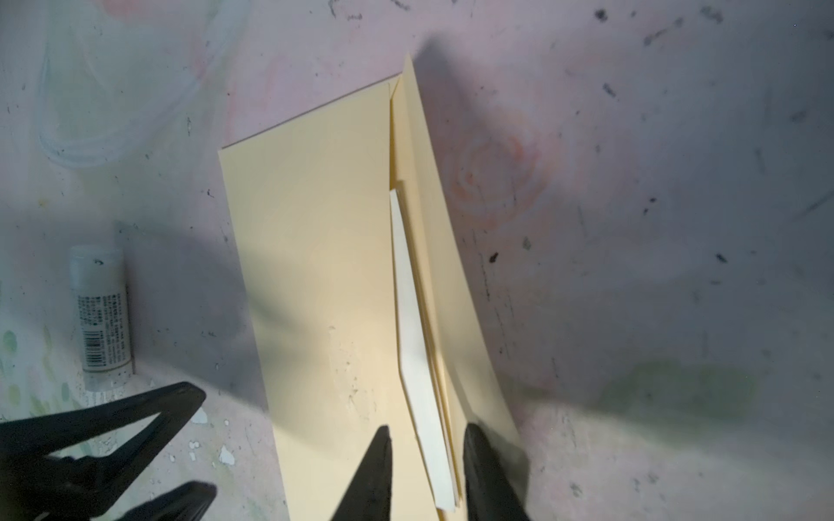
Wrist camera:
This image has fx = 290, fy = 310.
Operator: The arm must reach the yellow envelope, starting from the barcode; which direction across the image is that, left or right?
Robot: Right
Operator: Looking at the front of a transparency of this image, is the small white labelled bottle at (97,263) on the right or left of the yellow envelope?
Robot: Left
Operator: Would an on-camera flash light the yellow envelope more strongly than the barcode?
Robot: Yes
Operator: A helper must lay a rope straight from the camera to one object. Which requires the shortest rope, the barcode or the yellow envelope?
Robot: The yellow envelope
Operator: In the camera's view, shifting the gripper which way, right or left, would narrow the sideways gap to the barcode?
Robot: Left
Operator: If paint floods the photo upward from the bottom, does the yellow envelope stay clear of it longer than the small white labelled bottle at (97,263)?
Robot: Yes
